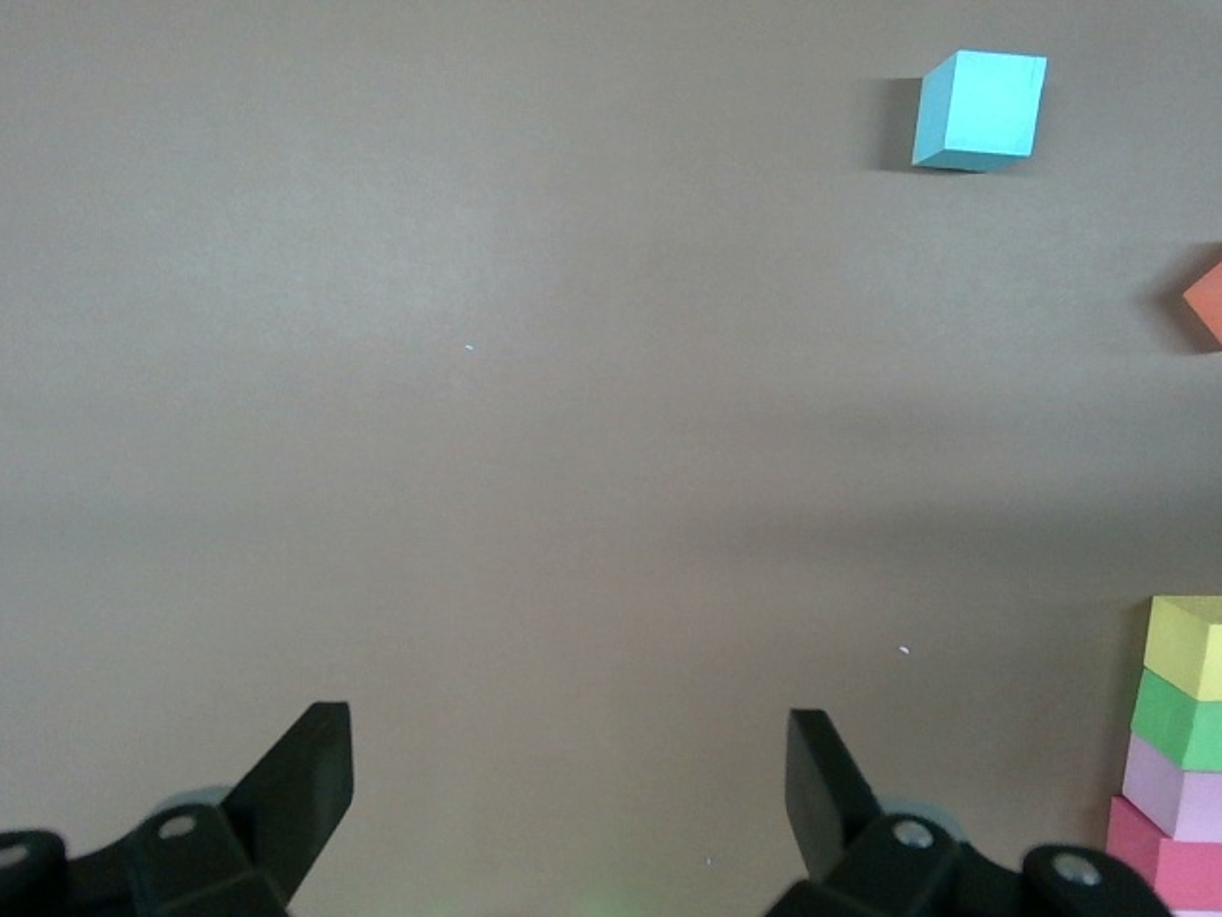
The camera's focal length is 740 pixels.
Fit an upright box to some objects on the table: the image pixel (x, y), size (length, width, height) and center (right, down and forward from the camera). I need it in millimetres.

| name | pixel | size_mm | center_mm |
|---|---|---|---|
| blue cube | [978, 111] | [68, 67, 62] | [250, -238, 516] |

